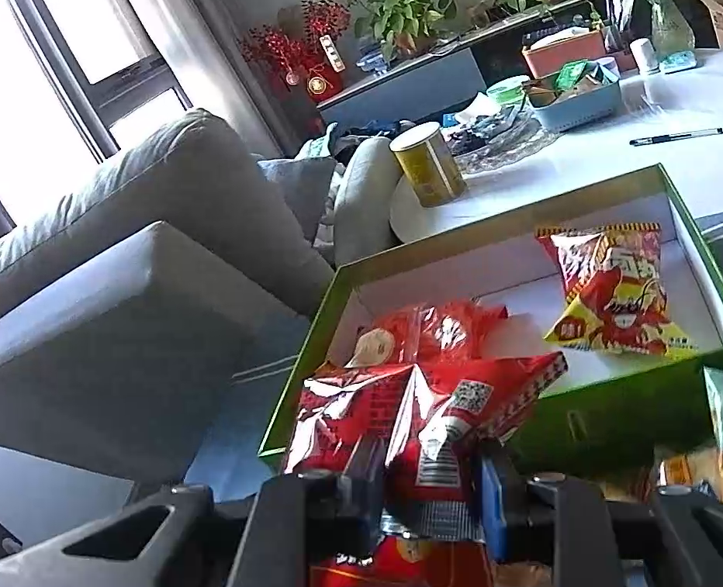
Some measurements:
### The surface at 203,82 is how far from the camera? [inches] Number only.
82.2

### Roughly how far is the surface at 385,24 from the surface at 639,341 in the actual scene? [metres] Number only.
2.077

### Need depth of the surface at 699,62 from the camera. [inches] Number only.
34.8

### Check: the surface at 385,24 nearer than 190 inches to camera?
yes

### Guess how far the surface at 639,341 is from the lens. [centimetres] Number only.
28.9

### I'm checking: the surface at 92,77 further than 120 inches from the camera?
no

